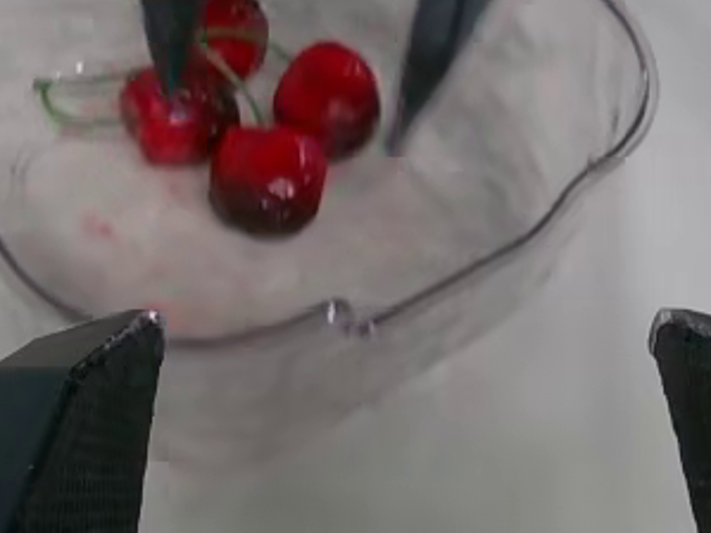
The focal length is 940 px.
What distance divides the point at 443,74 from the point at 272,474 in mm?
102

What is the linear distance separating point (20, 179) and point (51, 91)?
32mm

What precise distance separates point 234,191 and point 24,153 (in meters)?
0.064

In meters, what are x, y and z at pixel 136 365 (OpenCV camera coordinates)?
(-0.022, 0.010, 0.094)

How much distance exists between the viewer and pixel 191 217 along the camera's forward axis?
0.863ft

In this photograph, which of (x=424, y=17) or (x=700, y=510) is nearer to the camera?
(x=700, y=510)

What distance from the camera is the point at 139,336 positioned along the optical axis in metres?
0.095

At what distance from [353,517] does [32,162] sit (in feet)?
0.441

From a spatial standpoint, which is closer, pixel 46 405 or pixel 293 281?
pixel 46 405

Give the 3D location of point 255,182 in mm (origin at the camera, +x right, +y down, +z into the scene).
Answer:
(-27, -23, 250)

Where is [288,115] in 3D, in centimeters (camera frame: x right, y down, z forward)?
(-1.9, -4.4, 27.0)

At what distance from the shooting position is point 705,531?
9.4cm

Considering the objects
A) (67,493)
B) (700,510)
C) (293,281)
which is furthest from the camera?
(293,281)

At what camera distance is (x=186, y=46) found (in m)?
0.225

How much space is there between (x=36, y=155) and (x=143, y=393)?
0.620 ft

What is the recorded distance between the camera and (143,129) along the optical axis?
0.863 ft

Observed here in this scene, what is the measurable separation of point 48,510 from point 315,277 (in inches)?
7.59

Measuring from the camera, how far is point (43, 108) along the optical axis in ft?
0.895

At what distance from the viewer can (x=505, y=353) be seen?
25.1cm

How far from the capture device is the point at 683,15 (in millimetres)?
346

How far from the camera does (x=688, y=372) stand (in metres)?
0.097

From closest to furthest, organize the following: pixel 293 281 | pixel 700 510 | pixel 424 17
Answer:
pixel 700 510, pixel 424 17, pixel 293 281

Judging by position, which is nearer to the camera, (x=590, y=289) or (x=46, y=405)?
(x=46, y=405)
